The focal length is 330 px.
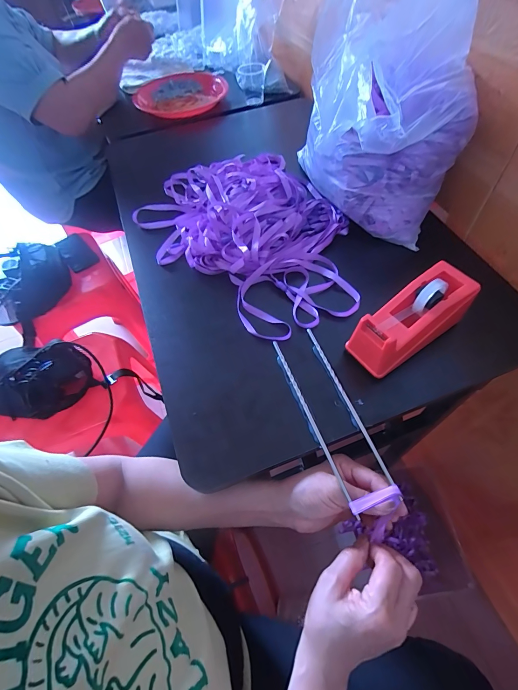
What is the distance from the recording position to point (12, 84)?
79.6 cm

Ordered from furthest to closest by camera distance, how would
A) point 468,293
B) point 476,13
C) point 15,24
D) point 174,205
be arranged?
point 15,24 → point 174,205 → point 476,13 → point 468,293

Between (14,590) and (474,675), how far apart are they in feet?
1.842

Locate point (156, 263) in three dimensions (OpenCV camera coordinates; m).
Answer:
(-0.161, -0.126, 0.531)

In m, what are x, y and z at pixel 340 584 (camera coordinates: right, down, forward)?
(0.075, 0.221, 0.286)

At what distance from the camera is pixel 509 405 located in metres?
0.549

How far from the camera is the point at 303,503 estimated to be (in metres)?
0.322

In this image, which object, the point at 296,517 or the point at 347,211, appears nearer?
the point at 296,517

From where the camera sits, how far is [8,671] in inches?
6.10

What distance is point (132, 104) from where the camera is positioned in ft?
2.906

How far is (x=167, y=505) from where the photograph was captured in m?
0.355

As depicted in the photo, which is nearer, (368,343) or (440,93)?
(368,343)

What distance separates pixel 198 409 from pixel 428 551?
3.007ft

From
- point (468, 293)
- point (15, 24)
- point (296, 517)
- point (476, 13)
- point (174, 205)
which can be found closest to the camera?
point (296, 517)

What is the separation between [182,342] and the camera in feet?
1.448

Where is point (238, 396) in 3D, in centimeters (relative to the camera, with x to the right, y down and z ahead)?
(-2.4, 6.3, 38.9)

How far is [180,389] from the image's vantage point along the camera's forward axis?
399 mm

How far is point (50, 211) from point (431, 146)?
1123 mm

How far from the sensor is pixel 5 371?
70.0 centimetres

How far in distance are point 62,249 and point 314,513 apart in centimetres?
106.6

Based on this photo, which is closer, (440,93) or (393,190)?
(440,93)

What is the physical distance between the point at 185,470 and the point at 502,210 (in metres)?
0.554

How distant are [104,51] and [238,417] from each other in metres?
1.136
